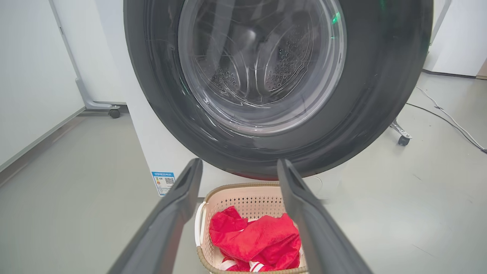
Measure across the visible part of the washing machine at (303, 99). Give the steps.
True size ≈ 52.5 cm
Endpoints: (126, 99), (407, 99)
Apparent size = 407 − 126 = 281 px
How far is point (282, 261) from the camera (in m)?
0.39
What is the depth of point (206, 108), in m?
0.43
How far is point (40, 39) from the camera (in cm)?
68.4
